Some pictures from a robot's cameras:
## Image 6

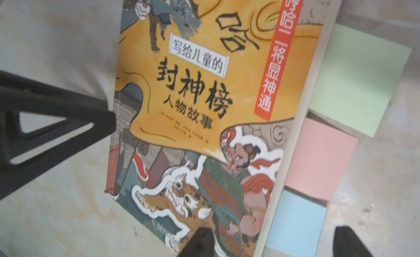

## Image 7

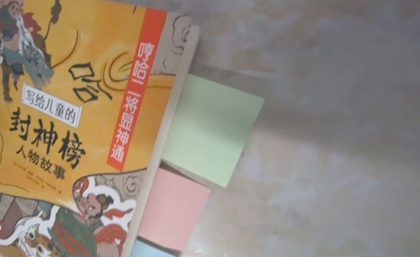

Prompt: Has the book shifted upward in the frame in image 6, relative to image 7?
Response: yes

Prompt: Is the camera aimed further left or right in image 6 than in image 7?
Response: left

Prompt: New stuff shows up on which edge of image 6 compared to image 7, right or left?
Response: left

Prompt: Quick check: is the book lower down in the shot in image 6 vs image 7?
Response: no

